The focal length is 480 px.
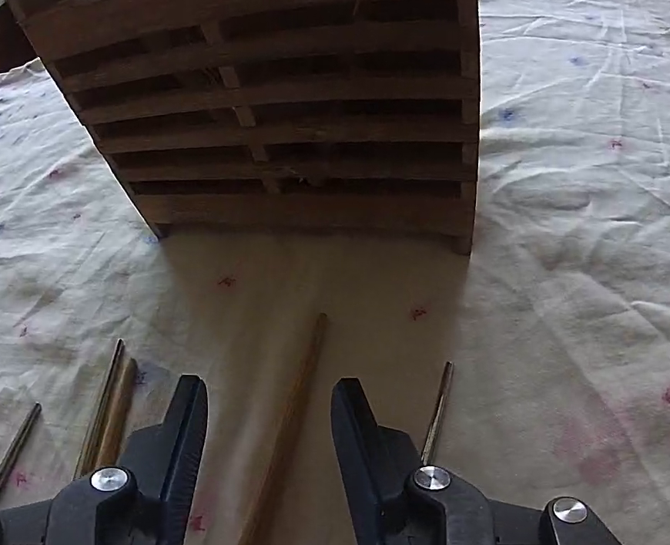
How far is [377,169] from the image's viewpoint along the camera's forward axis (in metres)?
0.152

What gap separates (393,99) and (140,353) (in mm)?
128

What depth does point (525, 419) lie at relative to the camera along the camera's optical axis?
13.2 cm

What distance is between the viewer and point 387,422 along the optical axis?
5.50 inches

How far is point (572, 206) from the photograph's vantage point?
17.8 centimetres

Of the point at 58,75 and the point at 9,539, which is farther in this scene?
the point at 58,75

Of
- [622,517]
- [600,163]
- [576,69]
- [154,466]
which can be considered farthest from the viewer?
[576,69]

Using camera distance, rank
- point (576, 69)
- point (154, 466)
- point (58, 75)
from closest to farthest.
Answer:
point (154, 466), point (58, 75), point (576, 69)

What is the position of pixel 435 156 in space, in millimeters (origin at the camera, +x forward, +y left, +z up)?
(144, -32, 36)

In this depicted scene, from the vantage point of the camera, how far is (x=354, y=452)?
9.4cm

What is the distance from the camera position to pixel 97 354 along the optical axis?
171mm

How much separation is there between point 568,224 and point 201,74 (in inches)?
5.74

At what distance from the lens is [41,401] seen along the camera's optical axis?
16.0cm

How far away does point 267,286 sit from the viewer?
7.05 inches

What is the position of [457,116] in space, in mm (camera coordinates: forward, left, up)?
(131, -37, 45)

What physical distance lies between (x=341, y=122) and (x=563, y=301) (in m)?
0.097

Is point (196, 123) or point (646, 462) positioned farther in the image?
point (196, 123)

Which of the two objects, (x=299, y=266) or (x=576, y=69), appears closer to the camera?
(x=299, y=266)

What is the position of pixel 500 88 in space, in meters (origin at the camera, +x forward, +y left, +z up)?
(0.235, -0.093, 0.098)

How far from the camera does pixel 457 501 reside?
76 millimetres

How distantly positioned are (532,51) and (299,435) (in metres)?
0.257

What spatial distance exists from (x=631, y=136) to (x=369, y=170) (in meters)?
0.149

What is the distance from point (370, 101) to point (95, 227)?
162 mm
